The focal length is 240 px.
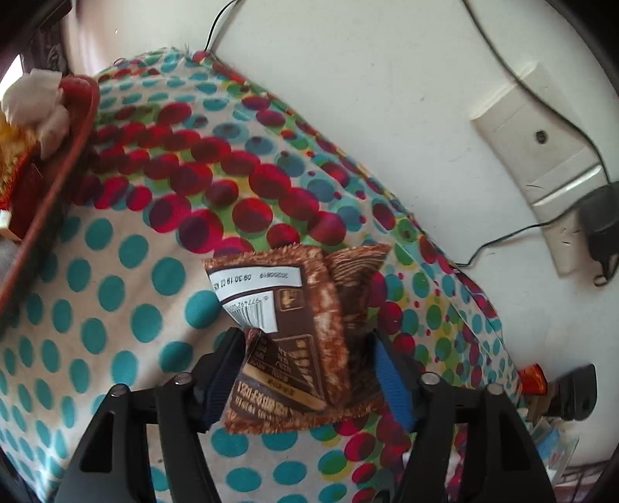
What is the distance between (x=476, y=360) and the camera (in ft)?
0.693

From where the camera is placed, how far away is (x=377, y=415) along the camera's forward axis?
158 mm

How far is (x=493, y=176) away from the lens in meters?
0.141

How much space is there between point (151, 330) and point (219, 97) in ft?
0.756

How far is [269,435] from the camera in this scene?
130 millimetres

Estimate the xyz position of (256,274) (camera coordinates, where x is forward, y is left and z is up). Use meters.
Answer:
(0.113, 0.023, -0.003)

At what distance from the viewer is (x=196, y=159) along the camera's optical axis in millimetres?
167

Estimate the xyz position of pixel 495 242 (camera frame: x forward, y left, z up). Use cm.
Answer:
(17.8, -18.8, 2.5)

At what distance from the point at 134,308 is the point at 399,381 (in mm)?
154

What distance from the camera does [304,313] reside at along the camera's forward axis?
102 millimetres

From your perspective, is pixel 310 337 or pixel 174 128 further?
pixel 174 128

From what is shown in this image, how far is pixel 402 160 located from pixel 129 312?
0.252m

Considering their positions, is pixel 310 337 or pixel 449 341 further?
pixel 449 341

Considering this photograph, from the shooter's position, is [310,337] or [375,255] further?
[375,255]

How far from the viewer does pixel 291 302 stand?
0.342ft

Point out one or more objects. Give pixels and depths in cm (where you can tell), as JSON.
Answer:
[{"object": "brown snack packet", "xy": [294, 310], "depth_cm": 10.3}, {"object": "spotted cloth", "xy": [116, 294], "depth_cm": 12.1}, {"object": "red tray", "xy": [58, 186]}]

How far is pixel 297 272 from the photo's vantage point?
0.364 feet

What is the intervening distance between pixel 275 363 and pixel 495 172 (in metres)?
0.212
